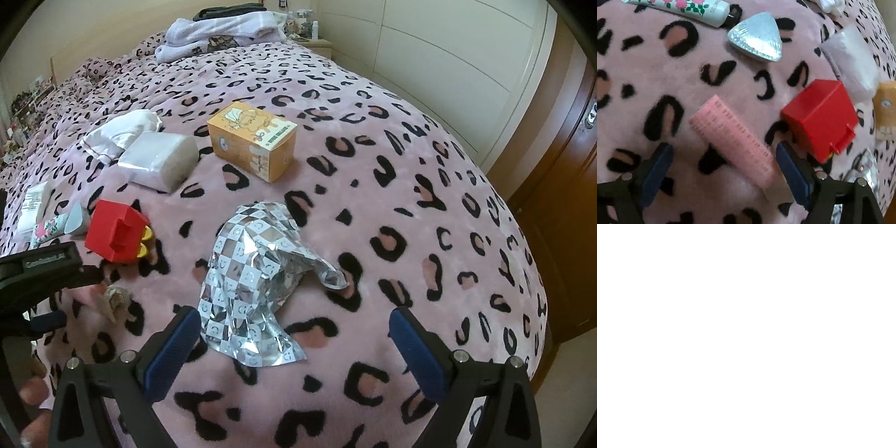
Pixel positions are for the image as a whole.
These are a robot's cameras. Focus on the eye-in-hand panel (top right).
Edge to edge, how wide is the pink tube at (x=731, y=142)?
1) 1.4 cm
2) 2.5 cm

2

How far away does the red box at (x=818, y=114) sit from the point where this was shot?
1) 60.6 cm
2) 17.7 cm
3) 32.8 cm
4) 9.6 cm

4

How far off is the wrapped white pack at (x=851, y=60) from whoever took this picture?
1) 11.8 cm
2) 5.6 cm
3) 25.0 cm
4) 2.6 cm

1

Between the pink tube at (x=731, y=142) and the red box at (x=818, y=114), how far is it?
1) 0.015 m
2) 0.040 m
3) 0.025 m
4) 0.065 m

4

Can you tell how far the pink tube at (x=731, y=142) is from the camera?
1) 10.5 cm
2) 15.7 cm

1

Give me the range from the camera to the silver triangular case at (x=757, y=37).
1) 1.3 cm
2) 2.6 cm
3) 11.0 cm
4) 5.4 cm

3

